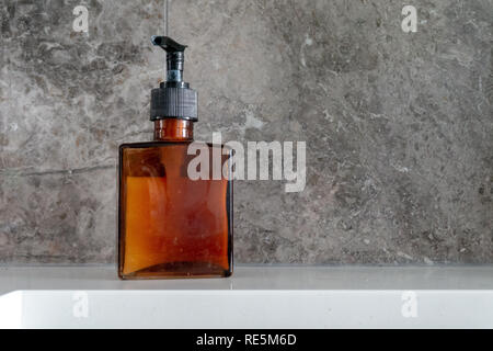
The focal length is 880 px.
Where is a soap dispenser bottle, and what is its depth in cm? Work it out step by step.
Position in the image: (169, 192)
Endpoints: (164, 36), (175, 275)
Apparent size = √((175 - 164)² + (275 - 36)²) = 239 px
Real size ≈ 16.2 cm
Depth = focal length × real size / apparent size = 880 × 16.2 / 239 = 59.6 cm
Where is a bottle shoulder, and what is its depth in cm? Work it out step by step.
Position in the image: (165, 144)
Endpoints: (119, 145), (226, 145)
Apparent size = 226 - 119 = 107 px
Real size ≈ 7.2 cm
Depth = focal length × real size / apparent size = 880 × 7.2 / 107 = 59.2 cm
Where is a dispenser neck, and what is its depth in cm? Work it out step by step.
Position in the image: (173, 129)
Endpoints: (155, 129), (193, 131)
Apparent size = √((193 - 155)² + (131 - 129)²) = 38 px
Real size ≈ 2.7 cm
Depth = focal length × real size / apparent size = 880 × 2.7 / 38 = 62.5 cm
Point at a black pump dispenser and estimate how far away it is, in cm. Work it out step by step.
Position in the image: (173, 86)
Endpoints: (169, 37), (175, 117)
Apparent size = √((175 - 169)² + (117 - 37)²) = 80 px
Real size ≈ 5.6 cm
Depth = focal length × real size / apparent size = 880 × 5.6 / 80 = 61.6 cm
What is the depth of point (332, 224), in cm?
69.6
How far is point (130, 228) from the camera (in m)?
0.595
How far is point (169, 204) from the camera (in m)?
0.598
